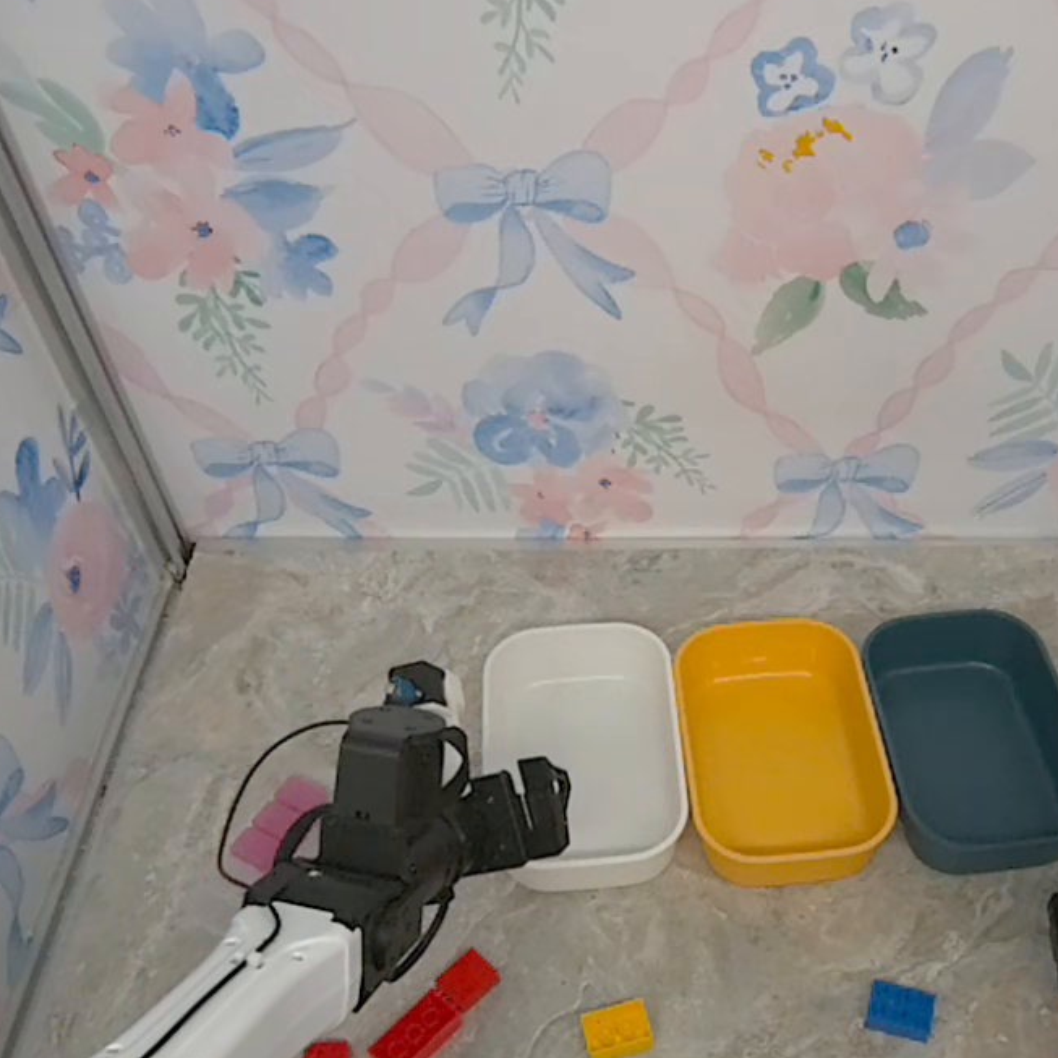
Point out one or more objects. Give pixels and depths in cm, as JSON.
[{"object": "yellow plastic container", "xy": [793, 786], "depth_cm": 103.8}, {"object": "long red lego brick", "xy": [472, 977], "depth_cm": 93.6}]
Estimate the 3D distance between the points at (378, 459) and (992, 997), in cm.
75.2
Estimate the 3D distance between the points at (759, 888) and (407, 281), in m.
0.596
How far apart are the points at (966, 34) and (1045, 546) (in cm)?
51.8
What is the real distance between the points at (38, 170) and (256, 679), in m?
0.452
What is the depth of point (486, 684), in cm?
104.2
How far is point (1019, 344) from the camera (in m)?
1.088
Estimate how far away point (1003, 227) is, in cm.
100.3
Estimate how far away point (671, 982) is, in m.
0.937
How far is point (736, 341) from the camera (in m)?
1.085
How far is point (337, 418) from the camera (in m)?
1.151
